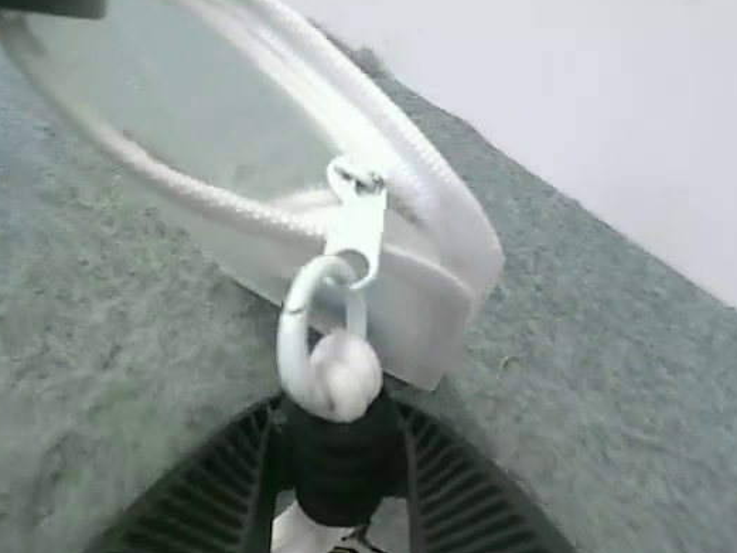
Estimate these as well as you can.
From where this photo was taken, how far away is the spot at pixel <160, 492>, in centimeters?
About 9.6 cm
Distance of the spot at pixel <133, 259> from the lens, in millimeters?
About 302 mm
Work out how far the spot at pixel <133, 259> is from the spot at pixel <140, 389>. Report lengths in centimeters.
About 7.1 cm
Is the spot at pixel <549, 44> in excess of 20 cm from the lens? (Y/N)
Y
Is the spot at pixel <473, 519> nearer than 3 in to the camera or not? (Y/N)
N
